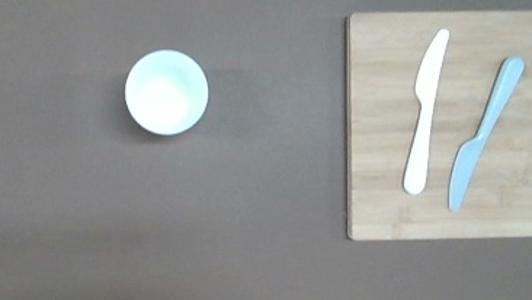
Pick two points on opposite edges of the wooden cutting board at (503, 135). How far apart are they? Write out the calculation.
True size ≈ 23.6 cm
Edge pixels: (502, 13), (504, 237)
Size in pixels = √((504 - 502)² + (237 - 13)²) = 224 px
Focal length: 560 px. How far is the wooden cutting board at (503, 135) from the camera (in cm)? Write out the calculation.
Depth = focal length × true size / size in pixels = 560 × 23.6 / 224 = 59.0 cm
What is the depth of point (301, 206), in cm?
60.9
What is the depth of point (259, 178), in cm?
60.7
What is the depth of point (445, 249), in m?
0.613
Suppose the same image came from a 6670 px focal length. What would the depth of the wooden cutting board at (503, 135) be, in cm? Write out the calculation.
Depth = focal length × true size / size in pixels = 6670 × 23.6 / 224 = 702.7 cm
